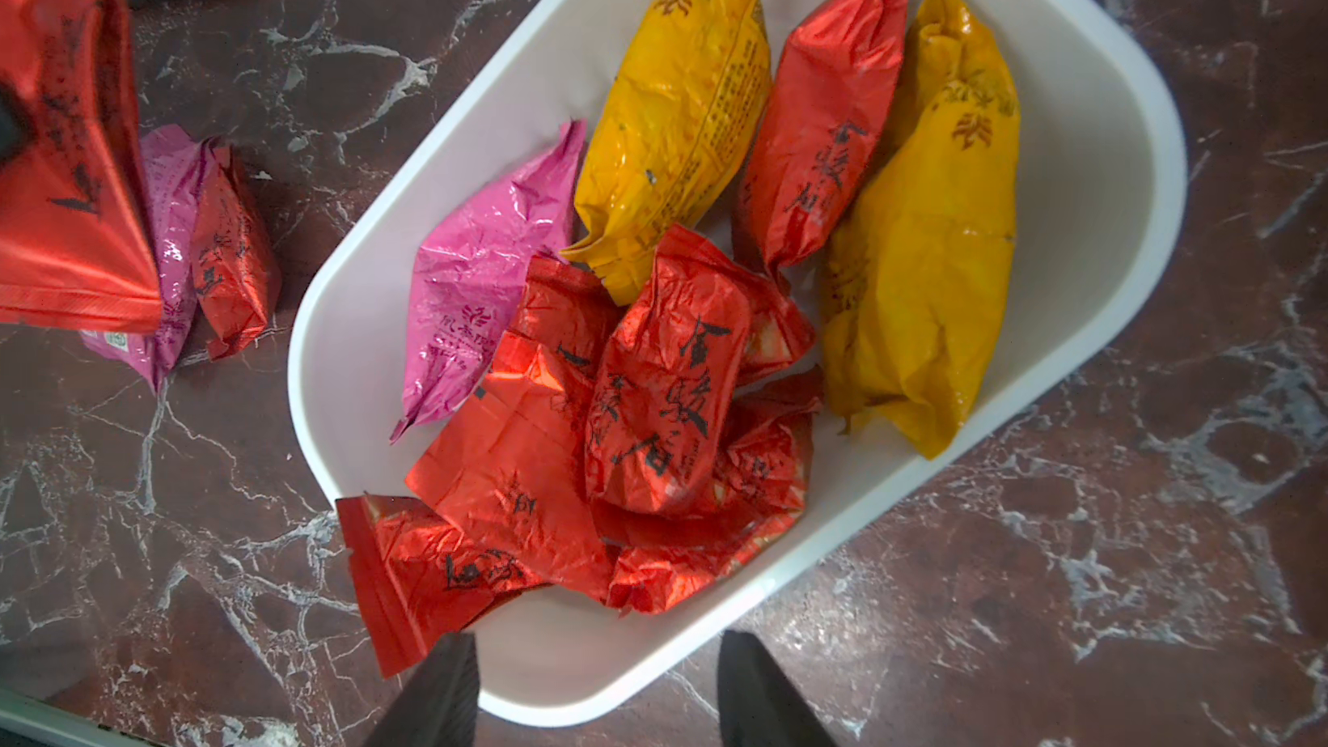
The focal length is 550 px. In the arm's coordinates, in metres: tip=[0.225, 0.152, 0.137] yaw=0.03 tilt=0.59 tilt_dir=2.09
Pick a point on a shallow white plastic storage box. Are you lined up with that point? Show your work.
Shallow white plastic storage box: at (567, 661)
Going straight down, the gripper lands at: (666, 547)
Error right in the image ≈ -0.034 m
Error up in the image ≈ -0.041 m
Image right, in the arm's axes = (cos(yaw), sin(yaw)) = (cos(0.03), sin(0.03)) = (1.000, 0.030)
Image up, in the arm's axes = (-sin(yaw), cos(yaw)) = (-0.030, 1.000)
Move = error right × image right + error up × image up = -0.034 × (1.000, 0.030) + (-0.041) × (-0.030, 1.000) = (-0.033, -0.042) m
Target = tip + move = (0.225, 0.152) + (-0.033, -0.042) = (0.192, 0.110) m
Distance to move = √((-0.033)² + (-0.042)²) = 0.053 m
Lined up (within 0.02 m)? 0.053 ≥ 0.02, so no
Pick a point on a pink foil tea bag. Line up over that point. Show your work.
Pink foil tea bag: at (513, 222)
Going straight down, the gripper lands at: (666, 547)
Error right in the image ≈ -0.052 m
Error up in the image ≈ 0.094 m
Image right, in the arm's axes = (cos(yaw), sin(yaw)) = (cos(0.03), sin(0.03)) = (1.000, 0.030)
Image up, in the arm's axes = (-sin(yaw), cos(yaw)) = (-0.030, 1.000)
Move = error right × image right + error up × image up = -0.052 × (1.000, 0.030) + 0.094 × (-0.030, 1.000) = (-0.055, 0.092) m
Target = tip + move = (0.225, 0.152) + (-0.055, 0.092) = (0.170, 0.244) m
Distance to move = √((-0.055)² + 0.092²) = 0.107 m
Lined up before moving (within 0.02 m)? 0.107 ≥ 0.02, so no
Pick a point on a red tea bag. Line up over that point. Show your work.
Red tea bag: at (238, 283)
Going straight down, the gripper lands at: (666, 547)
Error right in the image ≈ -0.210 m
Error up in the image ≈ 0.085 m
Image right, in the arm's axes = (cos(yaw), sin(yaw)) = (cos(0.03), sin(0.03)) = (1.000, 0.030)
Image up, in the arm's axes = (-sin(yaw), cos(yaw)) = (-0.030, 1.000)
Move = error right × image right + error up × image up = -0.210 × (1.000, 0.030) + 0.085 × (-0.030, 1.000) = (-0.213, 0.079) m
Target = tip + move = (0.225, 0.152) + (-0.213, 0.079) = (0.012, 0.231) m
Distance to move = √((-0.213)² + 0.079²) = 0.227 m
Lined up before moving (within 0.02 m)? 0.227 ≥ 0.02, so no
